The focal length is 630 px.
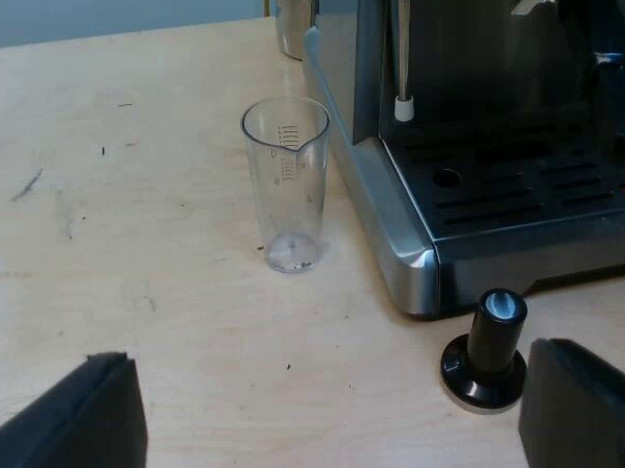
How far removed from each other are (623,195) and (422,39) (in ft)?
0.533

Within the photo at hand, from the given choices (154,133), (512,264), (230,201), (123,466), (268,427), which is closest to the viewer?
(123,466)

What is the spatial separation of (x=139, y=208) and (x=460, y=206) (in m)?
0.244

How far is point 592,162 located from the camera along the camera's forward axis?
43.4cm

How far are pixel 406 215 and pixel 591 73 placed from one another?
0.162 meters

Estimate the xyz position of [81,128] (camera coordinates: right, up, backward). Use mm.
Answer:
(-203, 93, -566)

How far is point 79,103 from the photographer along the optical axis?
0.595 metres

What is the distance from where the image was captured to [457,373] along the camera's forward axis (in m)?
0.366

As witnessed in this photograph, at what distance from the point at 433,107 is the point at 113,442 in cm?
38.1

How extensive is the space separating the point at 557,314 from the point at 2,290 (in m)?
0.369

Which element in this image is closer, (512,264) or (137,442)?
(137,442)

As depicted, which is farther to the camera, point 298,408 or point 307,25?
point 307,25

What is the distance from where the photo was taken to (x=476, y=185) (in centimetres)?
41.6

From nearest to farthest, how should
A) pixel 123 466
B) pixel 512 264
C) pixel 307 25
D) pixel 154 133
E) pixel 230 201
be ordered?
pixel 123 466 < pixel 512 264 < pixel 230 201 < pixel 154 133 < pixel 307 25

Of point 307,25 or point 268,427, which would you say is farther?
point 307,25

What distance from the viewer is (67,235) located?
1.543ft

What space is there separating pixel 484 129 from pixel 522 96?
0.035 metres

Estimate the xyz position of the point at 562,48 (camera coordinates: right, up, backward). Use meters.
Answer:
(0.170, 0.126, -0.437)

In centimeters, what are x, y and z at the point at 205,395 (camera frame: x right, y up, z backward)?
(-6.3, -9.5, -37.1)

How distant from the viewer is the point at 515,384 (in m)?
0.360

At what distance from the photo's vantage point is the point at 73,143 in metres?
0.550

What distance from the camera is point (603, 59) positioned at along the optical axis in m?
0.253

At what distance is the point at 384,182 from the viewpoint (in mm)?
426
